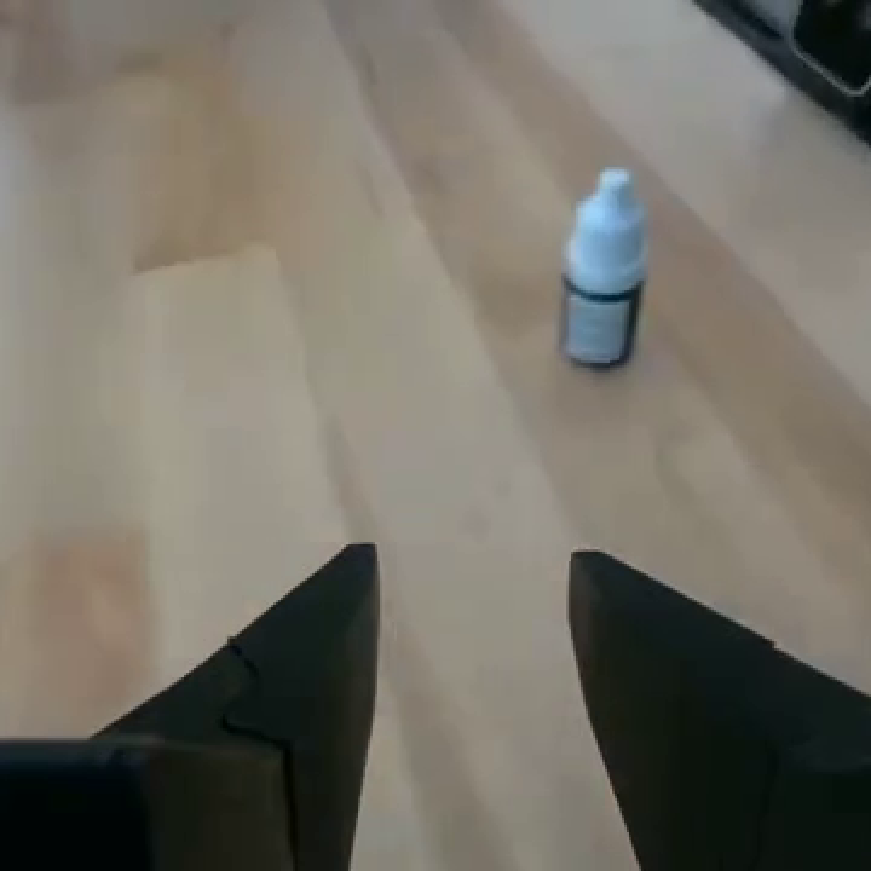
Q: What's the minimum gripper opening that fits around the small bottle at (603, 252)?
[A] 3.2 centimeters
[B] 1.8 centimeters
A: B
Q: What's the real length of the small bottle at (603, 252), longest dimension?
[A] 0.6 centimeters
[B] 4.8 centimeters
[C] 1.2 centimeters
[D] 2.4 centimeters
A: B
